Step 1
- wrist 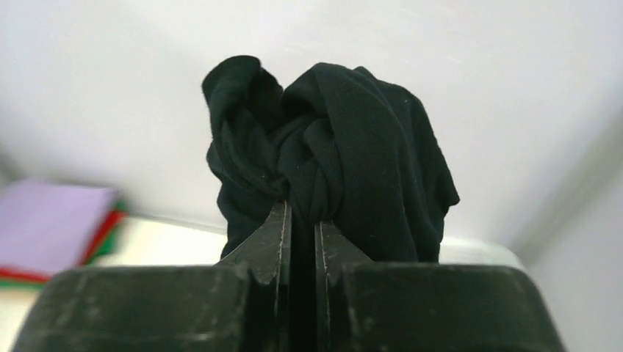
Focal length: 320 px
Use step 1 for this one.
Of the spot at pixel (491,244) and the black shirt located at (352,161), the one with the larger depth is the spot at pixel (491,244).
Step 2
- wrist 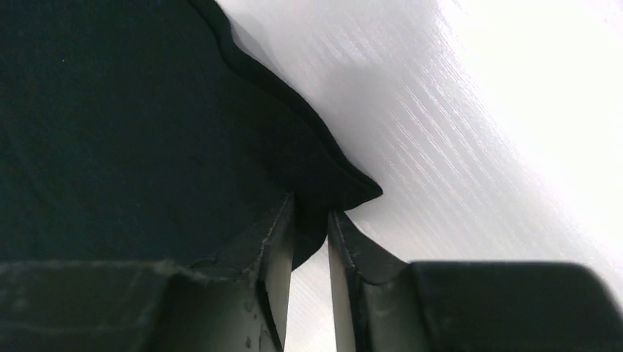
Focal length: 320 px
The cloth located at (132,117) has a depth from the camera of 16 cm.
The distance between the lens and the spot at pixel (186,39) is 13 cm.
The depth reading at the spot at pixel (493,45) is 11 cm.
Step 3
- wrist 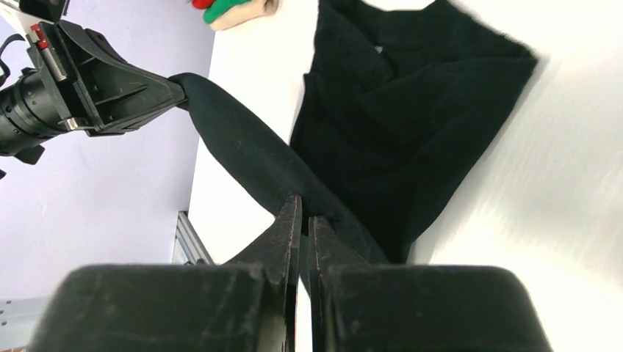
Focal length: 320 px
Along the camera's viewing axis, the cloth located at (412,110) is 26 cm out.
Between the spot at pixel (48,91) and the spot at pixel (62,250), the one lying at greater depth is the spot at pixel (62,250).
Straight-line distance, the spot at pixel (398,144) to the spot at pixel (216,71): 52 cm.
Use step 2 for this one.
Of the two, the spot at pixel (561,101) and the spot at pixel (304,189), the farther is the spot at pixel (304,189).
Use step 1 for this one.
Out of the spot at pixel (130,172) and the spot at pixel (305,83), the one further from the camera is the spot at pixel (130,172).
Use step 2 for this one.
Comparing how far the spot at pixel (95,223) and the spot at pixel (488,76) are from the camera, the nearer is the spot at pixel (488,76).
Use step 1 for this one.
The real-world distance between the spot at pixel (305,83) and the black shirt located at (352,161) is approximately 4 cm.
